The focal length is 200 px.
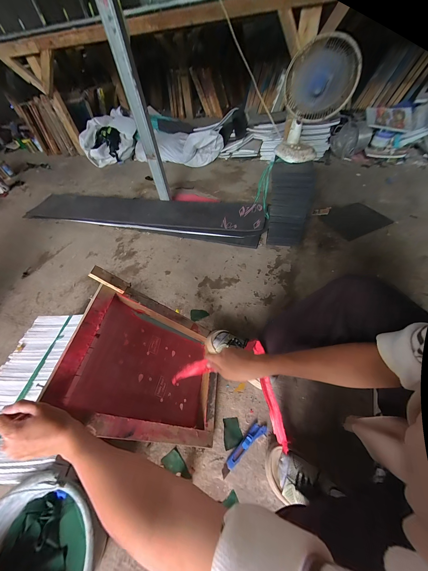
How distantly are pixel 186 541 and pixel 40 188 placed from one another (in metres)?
2.40

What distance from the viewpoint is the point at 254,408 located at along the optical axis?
1.944ft

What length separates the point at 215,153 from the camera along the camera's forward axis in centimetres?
163.9

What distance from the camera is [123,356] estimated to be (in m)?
0.49

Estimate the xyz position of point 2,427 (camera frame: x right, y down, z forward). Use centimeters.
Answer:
(-30.4, 20.4, 28.8)

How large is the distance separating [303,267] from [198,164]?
133.8 cm

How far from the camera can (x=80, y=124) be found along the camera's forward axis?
1.91 meters

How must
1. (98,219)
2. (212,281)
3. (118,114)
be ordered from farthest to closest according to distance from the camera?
(118,114), (98,219), (212,281)

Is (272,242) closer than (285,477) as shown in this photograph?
No

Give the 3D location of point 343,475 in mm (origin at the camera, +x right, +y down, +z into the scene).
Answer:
(310, 458, 483)

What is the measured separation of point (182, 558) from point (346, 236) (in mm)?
1207

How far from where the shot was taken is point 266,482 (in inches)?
19.32

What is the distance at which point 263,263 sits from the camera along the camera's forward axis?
0.95 metres

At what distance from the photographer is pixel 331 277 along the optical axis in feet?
2.82

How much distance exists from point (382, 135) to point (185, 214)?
1.65m

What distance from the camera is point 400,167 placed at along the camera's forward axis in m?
1.44

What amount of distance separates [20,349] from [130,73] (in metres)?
1.15

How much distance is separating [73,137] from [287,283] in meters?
2.41

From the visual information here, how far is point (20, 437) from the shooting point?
0.946ft

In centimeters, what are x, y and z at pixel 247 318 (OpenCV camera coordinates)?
(12.8, 12.7, 77.4)

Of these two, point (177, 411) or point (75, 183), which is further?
point (75, 183)

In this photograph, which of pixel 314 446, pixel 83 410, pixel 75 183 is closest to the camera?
pixel 83 410
